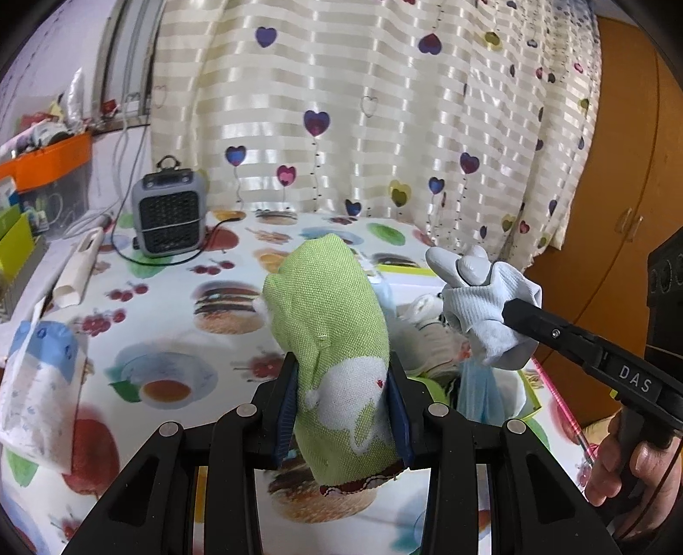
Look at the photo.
Q: distance between the point at x=240, y=372 and the point at x=329, y=486 in cm? Return JSON.
=> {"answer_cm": 18.2}
how far is it the point at x=373, y=387 to the point at x=360, y=71
Give it in cm. Return JSON.
=> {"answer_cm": 60.2}
Given the point at x=360, y=71 and the point at x=369, y=313, return the one closer to the camera. Return JSON.
=> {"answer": "point at x=369, y=313"}
Distance, the point at x=501, y=164 to the point at x=336, y=450 in cm? Return JSON.
=> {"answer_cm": 88.8}
